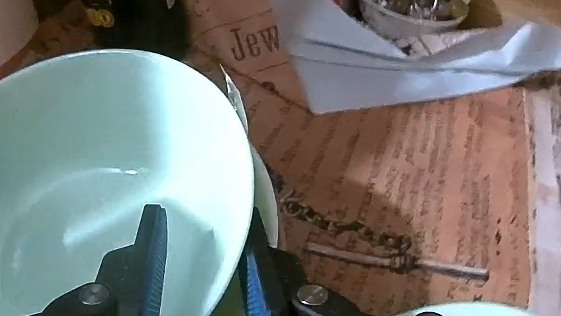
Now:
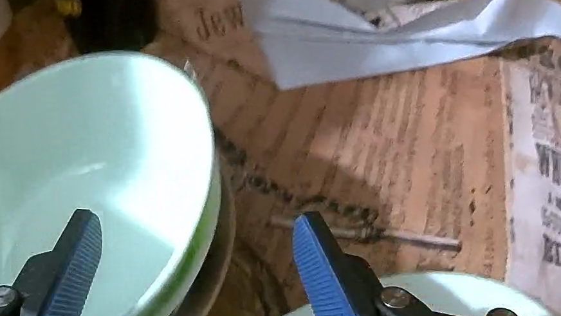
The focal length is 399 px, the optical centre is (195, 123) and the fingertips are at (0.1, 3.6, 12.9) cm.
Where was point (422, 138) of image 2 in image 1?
[451, 167]
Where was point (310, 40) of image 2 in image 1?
[344, 65]
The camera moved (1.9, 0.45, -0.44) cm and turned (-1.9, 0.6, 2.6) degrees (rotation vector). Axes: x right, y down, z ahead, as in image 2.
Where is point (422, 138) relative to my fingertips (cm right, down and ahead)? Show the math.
Match in image 1: (451, 167)
Lens distortion: too large to triangulate
Depth: about 22.0 cm
Right of the camera: about 14.2 cm
Down from the camera: about 0.9 cm
Offset = (right, down, depth) - fingertips = (14.2, 0.9, 22.0) - (0.1, 3.6, 12.9) = (14.1, -2.7, 9.1) cm
Would the fingertips close on that exact spot? no
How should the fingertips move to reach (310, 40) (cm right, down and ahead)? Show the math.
Match in image 1: (344, 65)
Lens distortion: too large to triangulate
Depth: about 28.4 cm
Right of the camera: about 8.6 cm
Down from the camera: about -6.1 cm
Offset = (right, down, depth) - fingertips = (8.6, -6.1, 28.4) - (0.1, 3.6, 12.9) = (8.5, -9.7, 15.5) cm
Would the fingertips close on that exact spot? no
